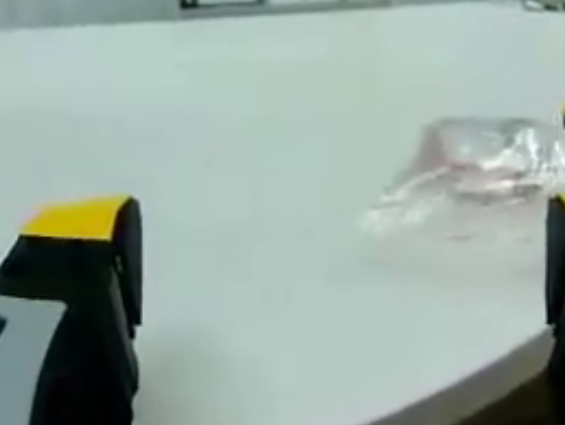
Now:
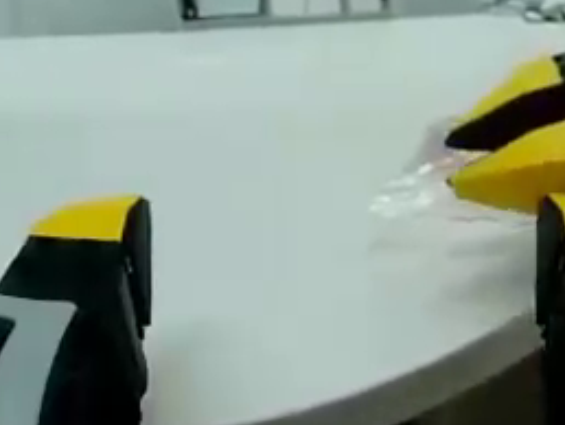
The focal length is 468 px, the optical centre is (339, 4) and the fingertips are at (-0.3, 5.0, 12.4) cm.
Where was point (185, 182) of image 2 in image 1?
[178, 180]
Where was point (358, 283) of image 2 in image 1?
[354, 300]
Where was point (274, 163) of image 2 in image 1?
[268, 165]
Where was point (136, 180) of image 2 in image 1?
[129, 180]
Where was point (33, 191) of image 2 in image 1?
[25, 191]
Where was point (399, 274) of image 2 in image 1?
[398, 290]
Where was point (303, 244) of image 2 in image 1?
[295, 257]
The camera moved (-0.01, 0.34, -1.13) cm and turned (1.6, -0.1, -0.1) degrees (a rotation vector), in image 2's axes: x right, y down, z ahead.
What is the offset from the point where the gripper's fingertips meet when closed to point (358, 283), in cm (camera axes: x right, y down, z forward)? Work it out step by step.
Same point in image 1: (354, 300)
Lens distortion: too large to triangulate
Estimated depth ≈ 13.6 cm
Right of the camera ≈ 0.6 cm
Down from the camera ≈ 9.3 cm
From the fingertips = (right, down, depth) − fingertips = (0.6, 9.3, 13.6) − (-0.3, 5.0, 12.4) = (0.9, 4.3, 1.2) cm
Would the fingertips close on that exact spot? no
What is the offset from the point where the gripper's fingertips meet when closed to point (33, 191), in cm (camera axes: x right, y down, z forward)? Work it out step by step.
Same point in image 1: (25, 191)
Lens distortion: too large to triangulate
Estimated depth ≈ 18.4 cm
Right of the camera ≈ -15.3 cm
Down from the camera ≈ 9.4 cm
From the fingertips = (right, down, depth) − fingertips = (-15.3, 9.4, 18.4) − (-0.3, 5.0, 12.4) = (-15.0, 4.4, 6.0) cm
Would the fingertips close on that exact spot? no
